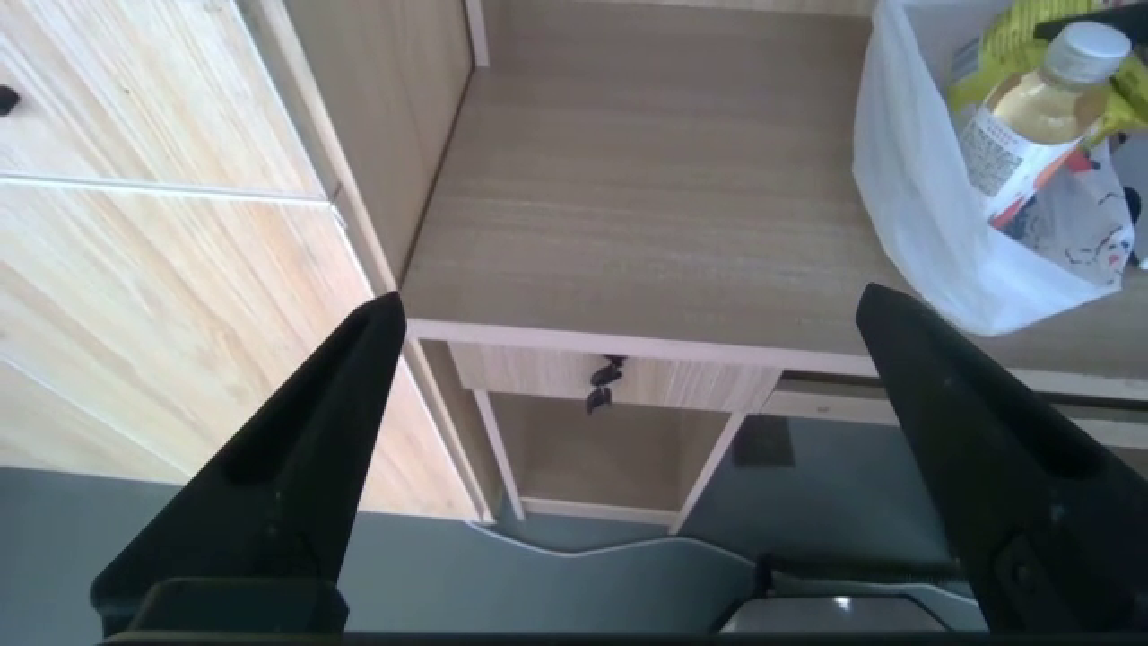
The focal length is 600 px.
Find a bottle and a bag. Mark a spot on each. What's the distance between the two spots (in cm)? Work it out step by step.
Bottle: pixel (1043, 108), depth ~ 39.4 cm
Bag: pixel (991, 280), depth ~ 39.8 cm
Offset across the image ~ 11.9 cm
Depth offset = 39.8 - 39.4 = 0.4 cm
Straight-line distance = sqrt(offset across the image**2 + depth offset**2) = sqrt(11.9**2 + 0.4**2) = 11.9 cm
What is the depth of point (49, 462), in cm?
100.5
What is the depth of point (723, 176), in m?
0.55
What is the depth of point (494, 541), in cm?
107.6
